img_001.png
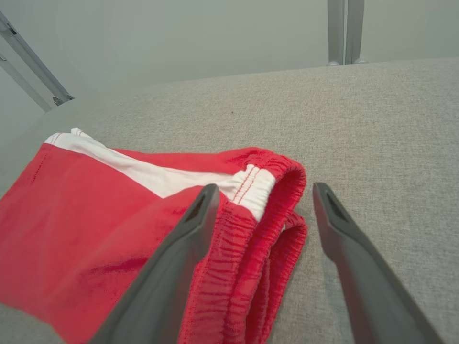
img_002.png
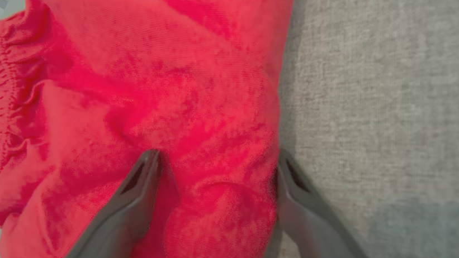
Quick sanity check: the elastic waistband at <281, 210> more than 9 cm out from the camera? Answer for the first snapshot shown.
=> yes
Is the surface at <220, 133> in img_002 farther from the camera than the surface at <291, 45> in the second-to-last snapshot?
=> no
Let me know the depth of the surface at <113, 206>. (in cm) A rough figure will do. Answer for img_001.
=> approximately 19 cm
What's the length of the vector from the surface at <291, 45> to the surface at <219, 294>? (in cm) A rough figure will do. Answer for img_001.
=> approximately 61 cm
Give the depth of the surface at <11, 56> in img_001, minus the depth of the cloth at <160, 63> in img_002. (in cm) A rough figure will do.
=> 69 cm
